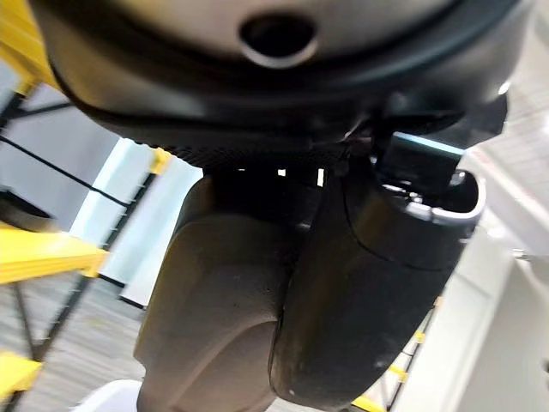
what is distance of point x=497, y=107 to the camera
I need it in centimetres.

6.4 cm.

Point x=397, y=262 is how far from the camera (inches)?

3.0 in.

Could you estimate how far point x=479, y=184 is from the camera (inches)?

3.0 in.

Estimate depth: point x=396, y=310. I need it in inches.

3.4 in.

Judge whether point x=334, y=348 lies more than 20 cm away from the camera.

No.

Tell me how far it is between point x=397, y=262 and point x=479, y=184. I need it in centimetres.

3.3 cm.

